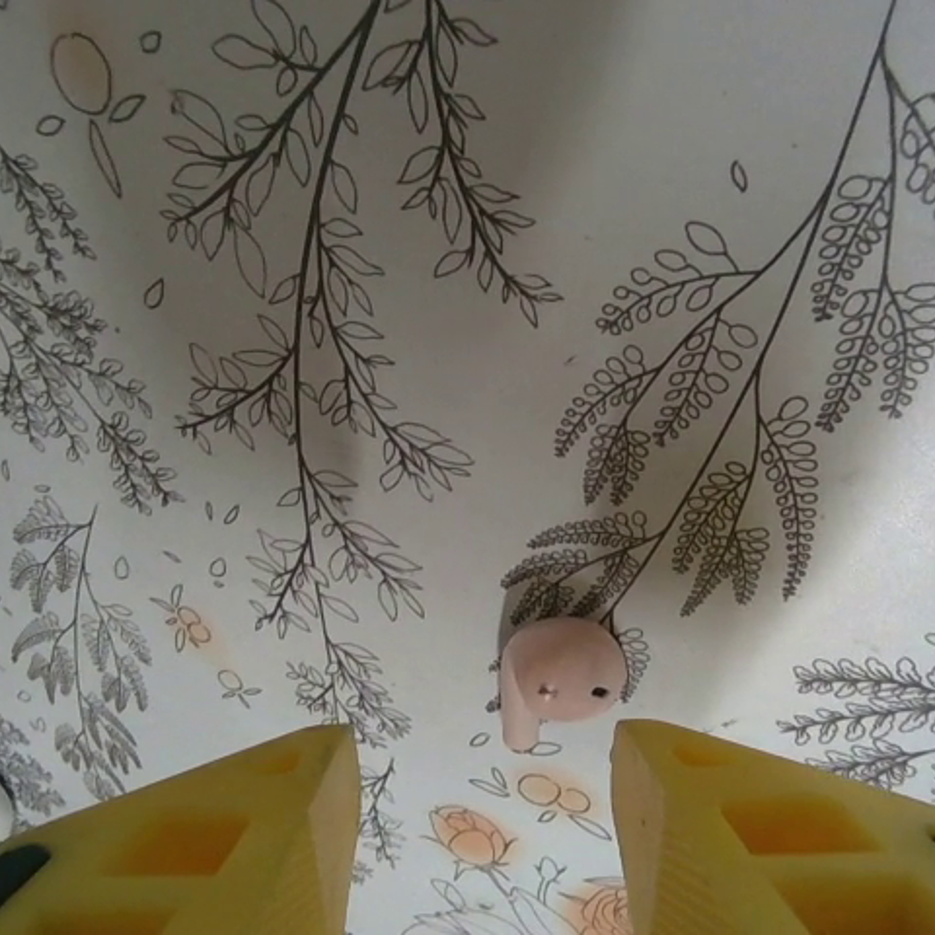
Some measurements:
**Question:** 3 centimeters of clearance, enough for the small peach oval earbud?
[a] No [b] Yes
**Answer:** b

